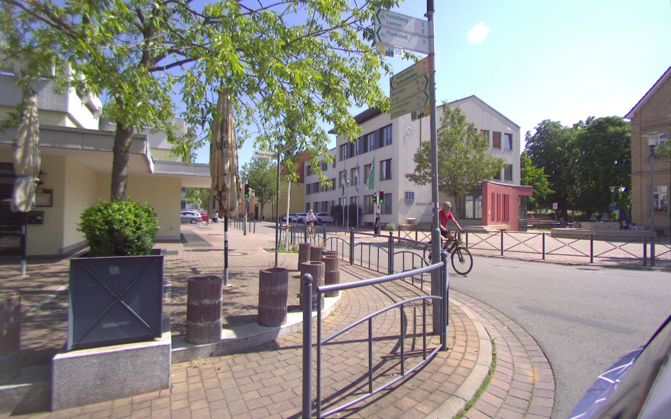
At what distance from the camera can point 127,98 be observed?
331 centimetres

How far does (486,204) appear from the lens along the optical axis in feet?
99.6

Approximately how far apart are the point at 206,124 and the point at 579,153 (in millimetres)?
54857

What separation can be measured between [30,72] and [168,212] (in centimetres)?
1343

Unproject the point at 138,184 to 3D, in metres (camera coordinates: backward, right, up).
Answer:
(-14.71, -8.16, 0.86)

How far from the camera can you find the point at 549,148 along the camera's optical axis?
156 feet

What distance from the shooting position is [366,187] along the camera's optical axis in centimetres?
3132

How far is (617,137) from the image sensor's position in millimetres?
40600

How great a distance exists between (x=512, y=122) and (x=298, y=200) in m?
38.2

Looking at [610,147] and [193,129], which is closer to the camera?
[193,129]

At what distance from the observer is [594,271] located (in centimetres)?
998

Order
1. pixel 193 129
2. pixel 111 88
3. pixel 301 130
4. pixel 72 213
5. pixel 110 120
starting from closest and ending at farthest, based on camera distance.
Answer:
pixel 111 88
pixel 301 130
pixel 193 129
pixel 72 213
pixel 110 120

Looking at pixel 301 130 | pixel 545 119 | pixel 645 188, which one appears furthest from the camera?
pixel 545 119

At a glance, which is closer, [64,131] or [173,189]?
[64,131]

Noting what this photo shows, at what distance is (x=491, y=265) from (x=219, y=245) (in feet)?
31.1

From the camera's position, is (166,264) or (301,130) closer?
(301,130)

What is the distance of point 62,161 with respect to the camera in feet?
32.0

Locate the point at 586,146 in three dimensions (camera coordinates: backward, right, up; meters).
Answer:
(-43.51, 32.05, 7.17)

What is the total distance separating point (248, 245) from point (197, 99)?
1081 centimetres

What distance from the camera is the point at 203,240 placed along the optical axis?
584 inches

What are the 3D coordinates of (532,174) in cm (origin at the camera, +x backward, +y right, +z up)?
(-4160, 2416, 359)

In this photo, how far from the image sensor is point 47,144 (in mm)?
7909

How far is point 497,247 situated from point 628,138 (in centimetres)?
3555
